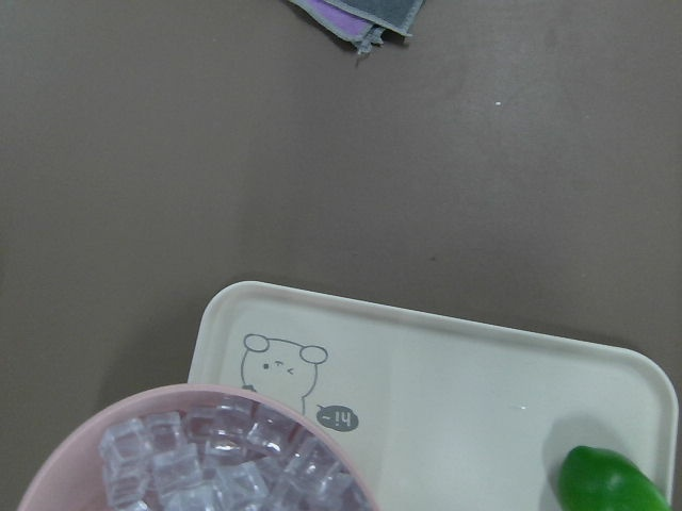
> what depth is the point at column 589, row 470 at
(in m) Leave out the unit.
0.273
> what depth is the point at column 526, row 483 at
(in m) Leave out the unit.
0.309
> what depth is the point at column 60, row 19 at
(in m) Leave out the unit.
0.411
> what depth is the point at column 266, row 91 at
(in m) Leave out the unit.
0.378
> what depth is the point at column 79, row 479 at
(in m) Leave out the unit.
0.269
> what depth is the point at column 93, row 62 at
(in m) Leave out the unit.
0.401
